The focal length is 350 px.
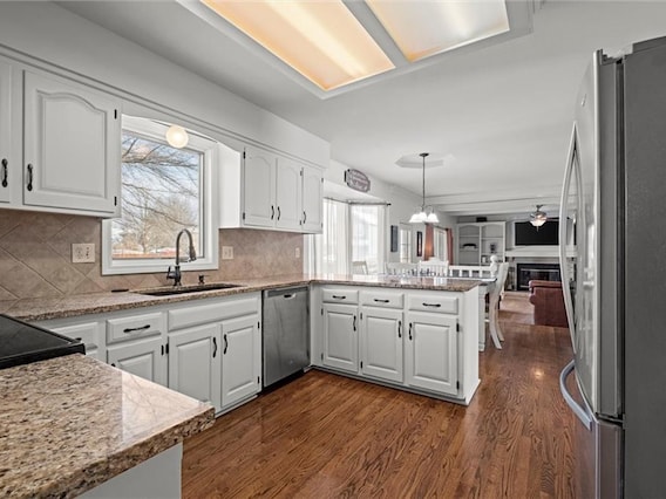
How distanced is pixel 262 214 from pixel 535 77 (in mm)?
2379

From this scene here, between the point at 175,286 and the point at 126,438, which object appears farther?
the point at 175,286

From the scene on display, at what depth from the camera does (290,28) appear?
201 cm

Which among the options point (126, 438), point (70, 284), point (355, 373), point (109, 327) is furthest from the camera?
point (355, 373)

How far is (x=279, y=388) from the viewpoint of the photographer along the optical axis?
9.34 ft

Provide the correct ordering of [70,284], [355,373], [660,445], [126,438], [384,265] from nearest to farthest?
[126,438], [660,445], [70,284], [355,373], [384,265]

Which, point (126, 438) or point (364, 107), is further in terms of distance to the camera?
point (364, 107)

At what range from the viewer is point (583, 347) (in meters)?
1.21

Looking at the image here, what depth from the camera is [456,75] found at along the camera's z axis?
2565 mm

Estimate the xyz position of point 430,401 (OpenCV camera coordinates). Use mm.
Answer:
(724, 1126, 2637)

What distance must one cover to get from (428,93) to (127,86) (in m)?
2.15

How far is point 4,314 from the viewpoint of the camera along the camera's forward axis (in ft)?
4.52

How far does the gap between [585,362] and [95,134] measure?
8.32 feet

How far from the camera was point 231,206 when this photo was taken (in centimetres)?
302

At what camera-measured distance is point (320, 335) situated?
10.5 ft

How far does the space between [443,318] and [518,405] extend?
0.81 meters

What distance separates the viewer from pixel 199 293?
7.25 feet

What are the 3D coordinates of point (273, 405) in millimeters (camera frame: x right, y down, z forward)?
(-427, 1125, 2539)

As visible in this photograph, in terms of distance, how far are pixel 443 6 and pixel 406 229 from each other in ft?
18.1

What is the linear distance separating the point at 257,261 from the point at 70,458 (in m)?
3.06

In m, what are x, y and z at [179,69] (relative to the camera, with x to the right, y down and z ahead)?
(-1.07, -1.26, 2.46)

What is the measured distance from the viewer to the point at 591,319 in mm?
1090

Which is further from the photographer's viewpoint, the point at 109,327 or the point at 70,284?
the point at 70,284
